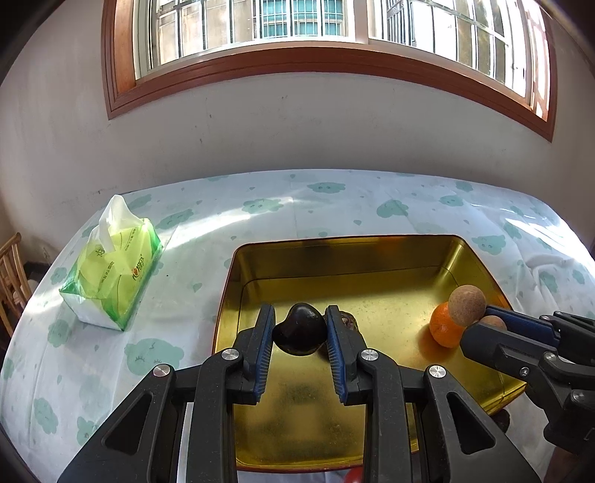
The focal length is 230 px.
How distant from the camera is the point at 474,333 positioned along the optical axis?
0.078m

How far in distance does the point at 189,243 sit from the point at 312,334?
0.242m

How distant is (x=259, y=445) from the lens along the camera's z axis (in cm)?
11.4

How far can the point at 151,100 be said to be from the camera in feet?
1.402

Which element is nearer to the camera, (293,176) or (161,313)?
(161,313)

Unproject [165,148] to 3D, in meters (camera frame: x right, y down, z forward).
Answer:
(-0.385, -0.298, 0.531)

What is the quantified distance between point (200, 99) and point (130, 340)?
55.9 centimetres

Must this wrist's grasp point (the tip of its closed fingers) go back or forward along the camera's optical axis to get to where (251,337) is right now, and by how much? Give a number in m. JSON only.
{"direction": "back", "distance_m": 0.040}

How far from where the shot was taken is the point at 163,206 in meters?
0.372

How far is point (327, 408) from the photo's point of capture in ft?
0.447

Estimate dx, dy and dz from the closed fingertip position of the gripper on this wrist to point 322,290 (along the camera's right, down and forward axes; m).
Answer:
(0.024, 0.003, 0.090)

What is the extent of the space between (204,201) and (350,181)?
272 mm

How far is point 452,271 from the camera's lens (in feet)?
0.722

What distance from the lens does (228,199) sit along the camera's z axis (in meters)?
0.372

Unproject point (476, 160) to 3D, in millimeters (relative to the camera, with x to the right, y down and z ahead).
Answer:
(533, -274, 491)

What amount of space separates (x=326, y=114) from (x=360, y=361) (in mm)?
546

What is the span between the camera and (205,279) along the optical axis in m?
0.235

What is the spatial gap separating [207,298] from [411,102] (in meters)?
0.598

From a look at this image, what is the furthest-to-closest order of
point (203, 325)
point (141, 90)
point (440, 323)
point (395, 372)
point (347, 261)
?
point (141, 90) → point (347, 261) → point (203, 325) → point (440, 323) → point (395, 372)

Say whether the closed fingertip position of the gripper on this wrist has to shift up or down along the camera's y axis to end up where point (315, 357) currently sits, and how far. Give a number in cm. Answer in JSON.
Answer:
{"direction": "down", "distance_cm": 5.0}

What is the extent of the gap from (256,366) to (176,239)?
0.275 meters

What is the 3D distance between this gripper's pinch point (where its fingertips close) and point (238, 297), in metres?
0.084

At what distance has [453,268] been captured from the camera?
8.60 inches

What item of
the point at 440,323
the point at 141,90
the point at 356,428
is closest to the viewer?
the point at 356,428

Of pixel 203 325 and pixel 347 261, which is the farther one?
pixel 347 261

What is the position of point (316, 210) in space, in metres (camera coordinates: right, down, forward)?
(0.027, -0.060, 0.335)
